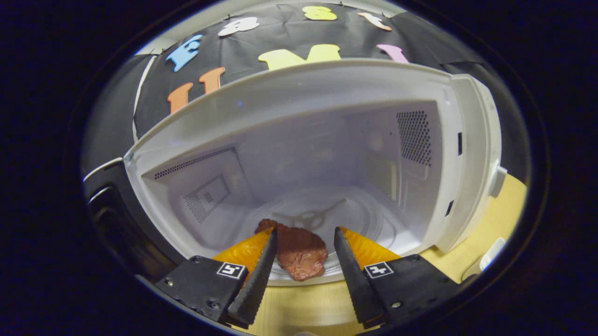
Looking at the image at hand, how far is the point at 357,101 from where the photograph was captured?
0.219 ft

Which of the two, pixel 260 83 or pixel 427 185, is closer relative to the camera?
pixel 260 83

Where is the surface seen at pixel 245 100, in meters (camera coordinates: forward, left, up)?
(0.066, 0.029, 0.042)

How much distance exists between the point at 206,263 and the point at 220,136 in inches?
3.51

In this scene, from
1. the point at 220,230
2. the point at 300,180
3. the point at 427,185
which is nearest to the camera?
the point at 427,185

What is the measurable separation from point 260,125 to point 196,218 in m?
0.178

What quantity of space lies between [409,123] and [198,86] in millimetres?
741

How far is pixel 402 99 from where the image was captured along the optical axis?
2.54 inches

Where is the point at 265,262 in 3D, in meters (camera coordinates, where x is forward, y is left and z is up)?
(0.088, 0.027, -0.075)

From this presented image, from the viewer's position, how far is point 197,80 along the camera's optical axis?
0.413 meters

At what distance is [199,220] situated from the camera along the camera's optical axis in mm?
161

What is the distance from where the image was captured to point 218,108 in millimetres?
66

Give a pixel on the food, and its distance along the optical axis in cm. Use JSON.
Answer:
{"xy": [299, 252], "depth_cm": 18.3}

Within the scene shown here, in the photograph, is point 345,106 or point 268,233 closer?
point 345,106

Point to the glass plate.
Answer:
(369,224)

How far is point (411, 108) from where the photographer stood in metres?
0.107

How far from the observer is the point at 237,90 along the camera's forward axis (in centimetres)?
6.3

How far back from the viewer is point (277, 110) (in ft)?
0.225

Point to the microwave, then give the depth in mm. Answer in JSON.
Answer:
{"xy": [289, 93], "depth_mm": 65}

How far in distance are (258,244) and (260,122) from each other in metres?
0.109
